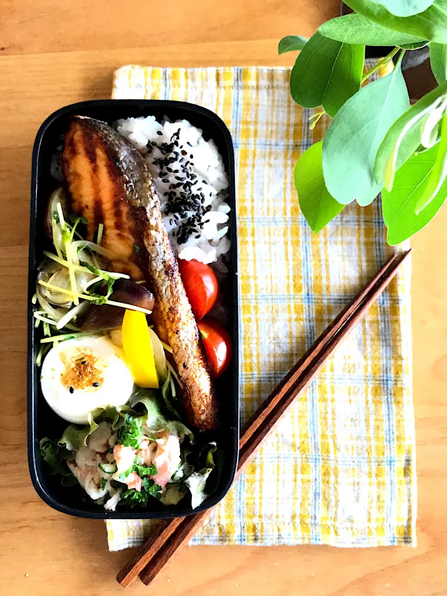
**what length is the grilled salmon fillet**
around 16.7 centimetres

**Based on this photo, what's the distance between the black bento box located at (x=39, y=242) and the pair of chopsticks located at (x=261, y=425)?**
around 14.7 centimetres

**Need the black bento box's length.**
around 20.7 centimetres

